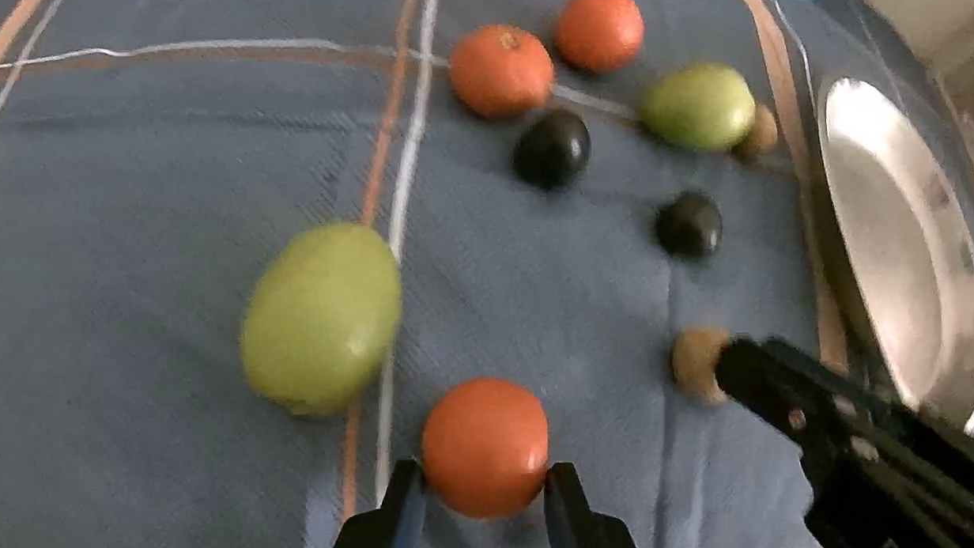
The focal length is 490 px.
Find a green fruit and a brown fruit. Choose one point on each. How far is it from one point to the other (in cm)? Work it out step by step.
Green fruit: at (322, 315), depth ≈ 11.2 cm
Brown fruit: at (696, 351), depth ≈ 15.5 cm
Offset in the image plane ≈ 11.3 cm
Depth offset = 15.5 − 11.2 = 4.3 cm
Total distance = √(offset in the image plane² + depth offset²) = √(11.3² + 4.3²) = 12.1 cm
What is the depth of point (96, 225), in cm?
12.7
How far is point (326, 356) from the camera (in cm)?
11.3
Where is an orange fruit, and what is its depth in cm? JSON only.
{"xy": [499, 66], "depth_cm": 14.6}
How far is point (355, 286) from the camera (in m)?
0.117
